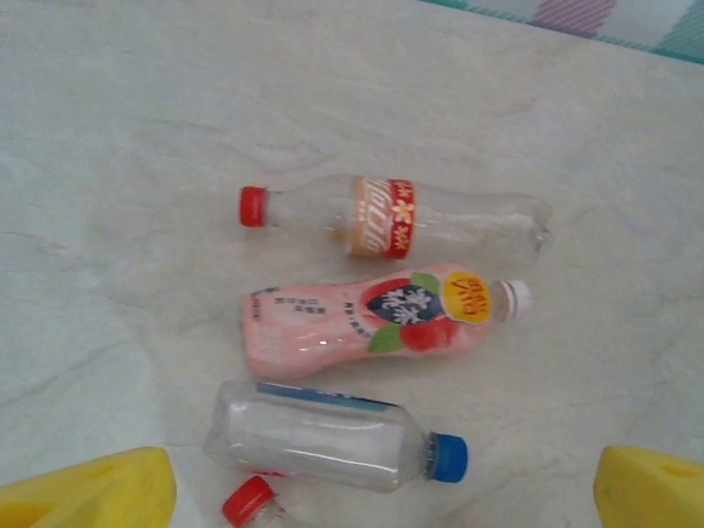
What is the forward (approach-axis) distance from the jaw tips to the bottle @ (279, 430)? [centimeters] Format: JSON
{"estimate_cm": 14.4}
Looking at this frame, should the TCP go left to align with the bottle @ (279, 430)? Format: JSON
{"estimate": true}
